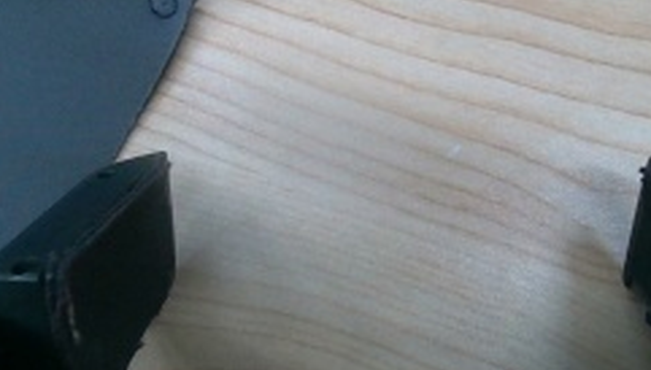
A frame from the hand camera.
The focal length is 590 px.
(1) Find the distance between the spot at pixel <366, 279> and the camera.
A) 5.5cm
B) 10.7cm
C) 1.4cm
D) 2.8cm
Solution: B
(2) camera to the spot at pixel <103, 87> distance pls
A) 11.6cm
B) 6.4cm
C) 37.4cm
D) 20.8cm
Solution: A
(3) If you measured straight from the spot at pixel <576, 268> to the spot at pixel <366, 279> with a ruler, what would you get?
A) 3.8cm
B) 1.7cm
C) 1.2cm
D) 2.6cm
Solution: A
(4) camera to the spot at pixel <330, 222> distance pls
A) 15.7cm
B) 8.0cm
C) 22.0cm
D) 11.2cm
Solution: D
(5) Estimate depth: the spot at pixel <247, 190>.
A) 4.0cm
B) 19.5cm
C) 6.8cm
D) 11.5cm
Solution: D
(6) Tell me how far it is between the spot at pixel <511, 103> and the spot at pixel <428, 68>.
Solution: 1.9cm
